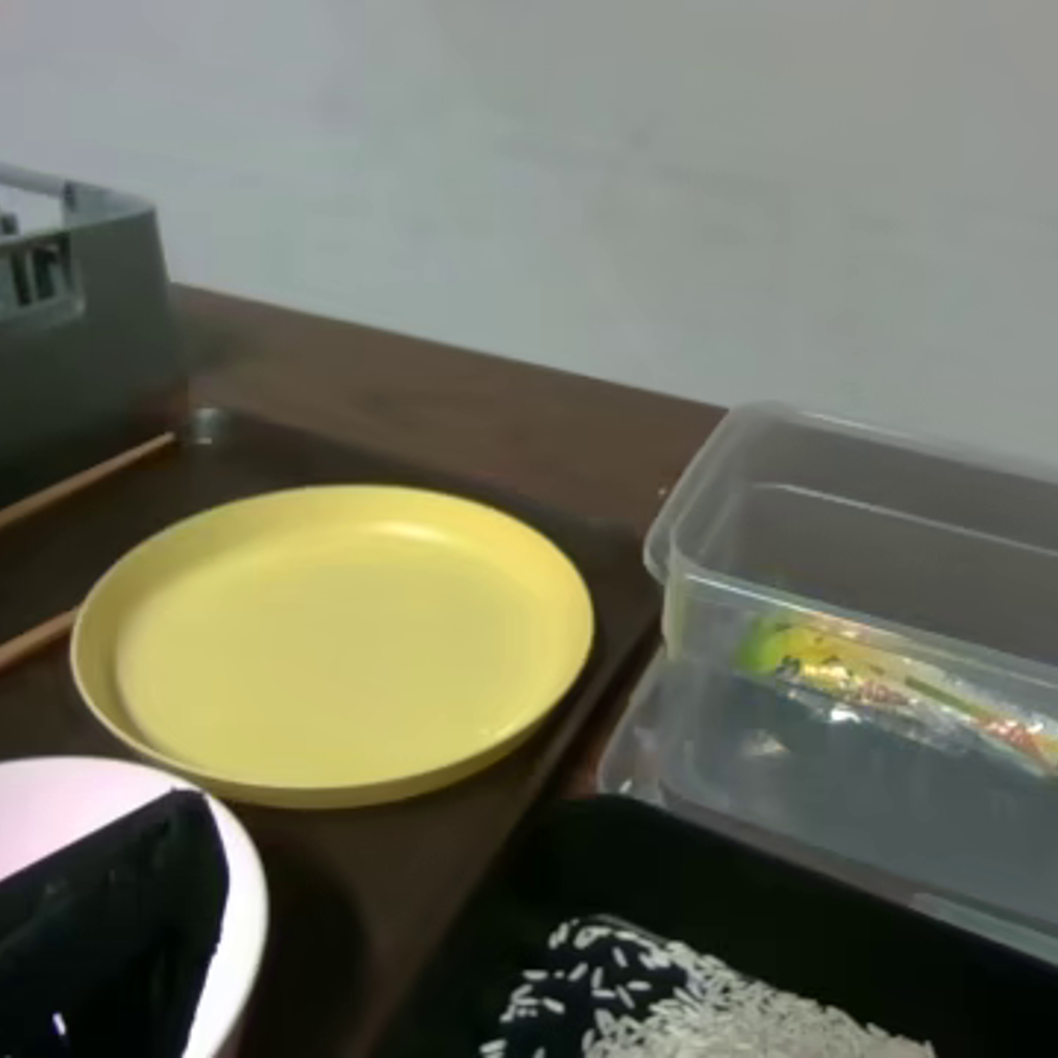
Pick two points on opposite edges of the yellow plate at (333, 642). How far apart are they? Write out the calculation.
Physical size ≈ 18.1 cm
Edge pixels: (71, 659), (591, 635)
Size in the image = √((591 − 71)² + (659 − 635)²) = 521 px
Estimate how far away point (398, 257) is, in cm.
65.3
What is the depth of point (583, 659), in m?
0.358
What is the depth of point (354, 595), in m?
0.398
